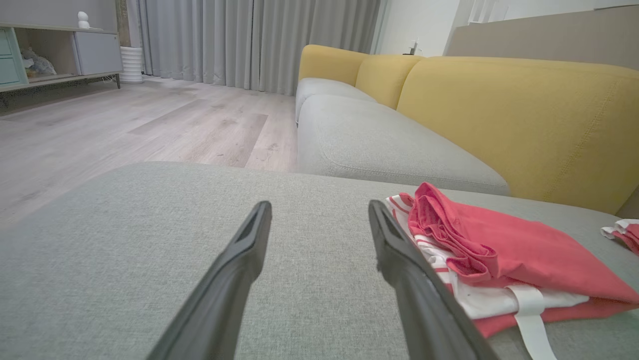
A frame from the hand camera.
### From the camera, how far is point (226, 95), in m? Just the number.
2.774

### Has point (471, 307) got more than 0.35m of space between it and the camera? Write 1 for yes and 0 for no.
0

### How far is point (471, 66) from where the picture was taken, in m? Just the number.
0.975

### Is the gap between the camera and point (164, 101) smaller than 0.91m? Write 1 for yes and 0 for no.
0

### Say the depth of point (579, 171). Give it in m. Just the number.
0.575

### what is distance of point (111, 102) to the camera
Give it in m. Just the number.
1.839

